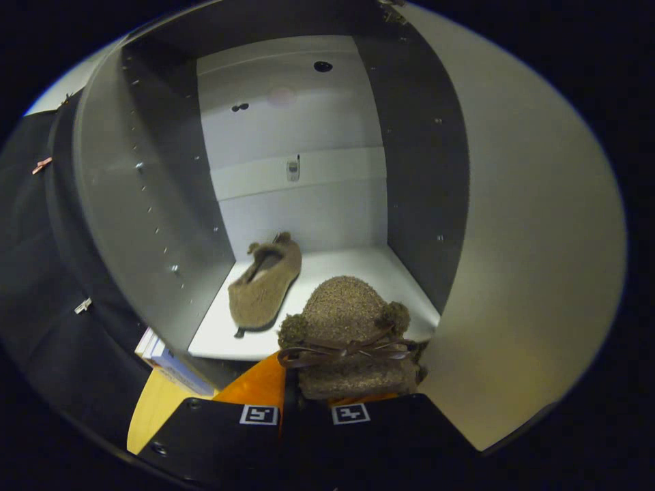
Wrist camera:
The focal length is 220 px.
> Please report the distance between the lens and the open cabinet at (136, 204). In inches, please. Number only.
7.0
> is point (382, 205) closer than 9 inches to the camera
No.
> Seen from the camera, which is farther off, point (239, 192) or point (433, 203)?
point (239, 192)
> I need to know if point (232, 267) is closer than 30 inches to the camera.
Yes.
> How far from the camera would you say point (213, 265) is, in inches? Number only.
14.2
> What is the distance between the camera and point (351, 249), in inches? Number only.
17.7
> From the camera, how far is point (271, 186), in inches? Number only.
15.9
